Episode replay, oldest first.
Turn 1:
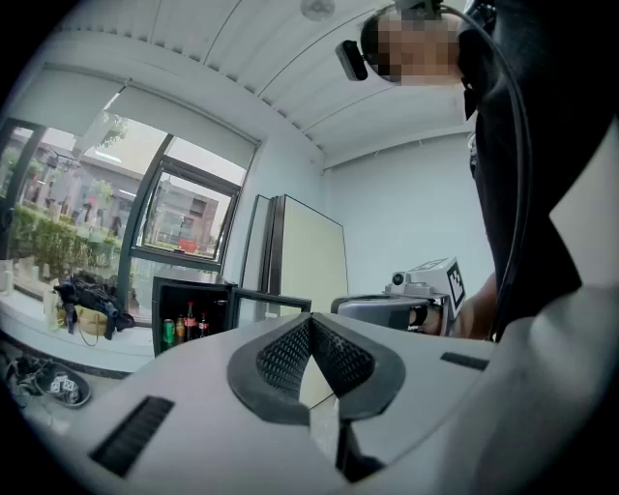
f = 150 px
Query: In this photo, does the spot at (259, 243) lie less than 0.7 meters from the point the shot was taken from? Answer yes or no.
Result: No.
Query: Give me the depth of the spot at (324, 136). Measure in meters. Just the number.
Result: 1.65
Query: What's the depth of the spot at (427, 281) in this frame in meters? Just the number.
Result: 0.16
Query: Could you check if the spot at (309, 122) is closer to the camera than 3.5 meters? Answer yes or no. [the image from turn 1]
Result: Yes.
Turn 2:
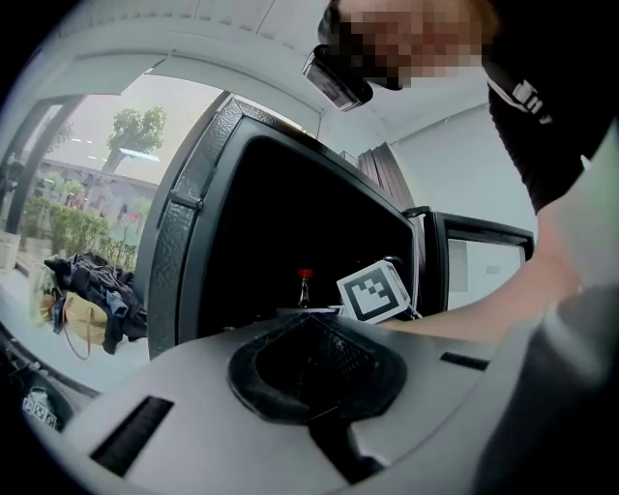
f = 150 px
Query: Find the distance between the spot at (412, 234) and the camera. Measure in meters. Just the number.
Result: 0.26
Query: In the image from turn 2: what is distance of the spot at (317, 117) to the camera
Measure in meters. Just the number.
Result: 1.21
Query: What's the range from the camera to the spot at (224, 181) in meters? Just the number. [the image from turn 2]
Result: 0.09
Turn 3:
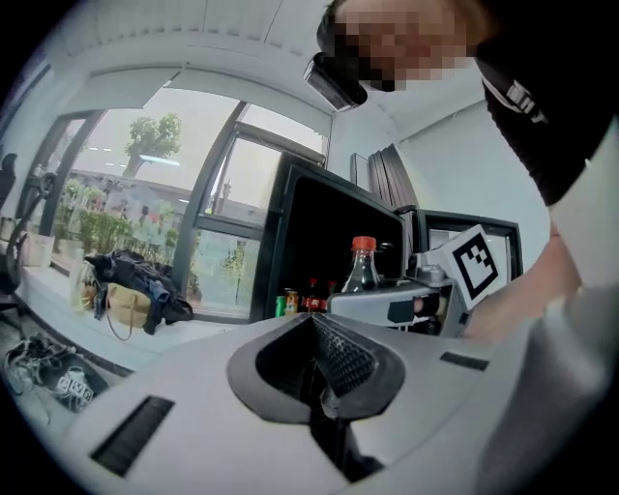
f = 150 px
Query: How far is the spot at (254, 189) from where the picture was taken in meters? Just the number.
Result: 1.04
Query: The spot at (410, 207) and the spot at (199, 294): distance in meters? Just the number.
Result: 1.20
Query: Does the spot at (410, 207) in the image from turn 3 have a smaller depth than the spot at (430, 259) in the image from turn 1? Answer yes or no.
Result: Yes.
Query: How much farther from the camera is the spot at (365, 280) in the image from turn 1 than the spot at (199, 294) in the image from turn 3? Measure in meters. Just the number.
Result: 0.60
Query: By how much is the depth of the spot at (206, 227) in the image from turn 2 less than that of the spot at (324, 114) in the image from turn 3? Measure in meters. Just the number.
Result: 1.19
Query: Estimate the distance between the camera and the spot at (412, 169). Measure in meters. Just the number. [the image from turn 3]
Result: 0.81
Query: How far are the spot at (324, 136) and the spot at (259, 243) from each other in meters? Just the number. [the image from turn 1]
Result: 1.59
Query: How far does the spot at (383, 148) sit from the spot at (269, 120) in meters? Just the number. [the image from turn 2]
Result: 0.98
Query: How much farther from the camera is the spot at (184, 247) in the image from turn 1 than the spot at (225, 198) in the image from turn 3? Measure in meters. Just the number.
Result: 0.19
